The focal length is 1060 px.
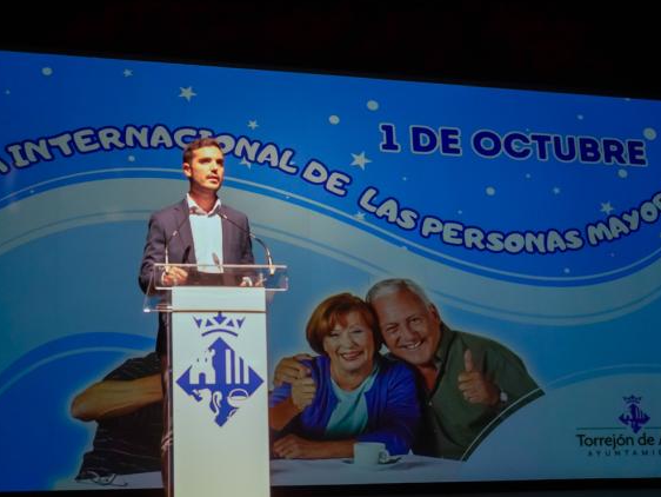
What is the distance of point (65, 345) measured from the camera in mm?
4707

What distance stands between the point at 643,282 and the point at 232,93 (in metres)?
2.33

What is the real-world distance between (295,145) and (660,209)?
1993 millimetres

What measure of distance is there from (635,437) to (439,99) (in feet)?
6.52

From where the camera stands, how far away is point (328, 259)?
5.09 m

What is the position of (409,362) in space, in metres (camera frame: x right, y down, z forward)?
(0.38, 0.55, 5.10)

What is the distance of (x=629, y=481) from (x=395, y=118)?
217 centimetres

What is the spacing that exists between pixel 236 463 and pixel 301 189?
2466 millimetres

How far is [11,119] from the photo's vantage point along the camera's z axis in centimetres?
481

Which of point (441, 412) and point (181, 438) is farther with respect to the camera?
point (441, 412)

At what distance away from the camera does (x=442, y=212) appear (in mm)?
5283

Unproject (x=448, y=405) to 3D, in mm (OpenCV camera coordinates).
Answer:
(573, 761, 5116)

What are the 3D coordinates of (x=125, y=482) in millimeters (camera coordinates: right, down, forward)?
(-916, 1042, 4692)

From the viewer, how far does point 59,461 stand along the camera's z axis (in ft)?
15.2

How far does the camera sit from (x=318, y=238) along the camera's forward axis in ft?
16.7

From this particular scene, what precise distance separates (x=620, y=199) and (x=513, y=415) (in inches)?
50.7

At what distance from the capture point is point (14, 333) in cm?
466

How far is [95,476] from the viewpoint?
4655mm

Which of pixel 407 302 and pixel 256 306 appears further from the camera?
pixel 407 302

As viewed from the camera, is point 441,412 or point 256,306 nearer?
point 256,306

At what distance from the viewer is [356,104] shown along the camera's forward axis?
17.3ft
